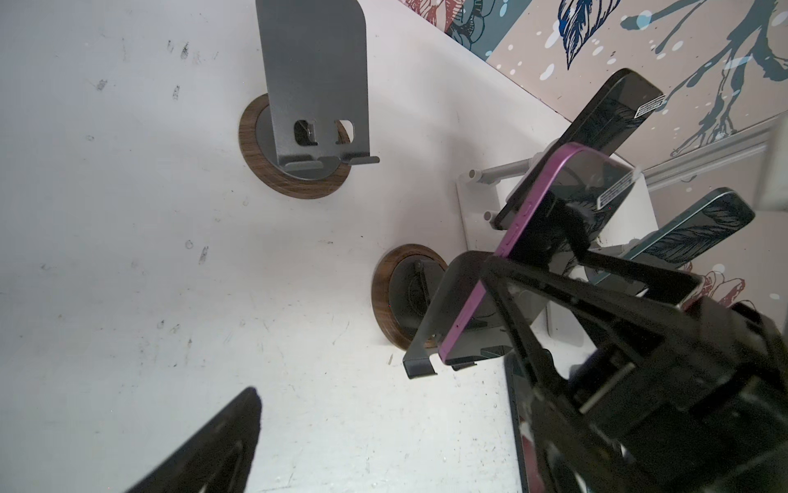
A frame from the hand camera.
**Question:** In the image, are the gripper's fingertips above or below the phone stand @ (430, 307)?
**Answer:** below

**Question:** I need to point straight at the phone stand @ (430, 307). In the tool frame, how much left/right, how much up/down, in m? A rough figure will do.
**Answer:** 0.03 meters to the right, 0.04 meters down

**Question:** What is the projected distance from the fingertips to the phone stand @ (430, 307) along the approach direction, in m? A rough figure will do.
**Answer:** 0.09 meters

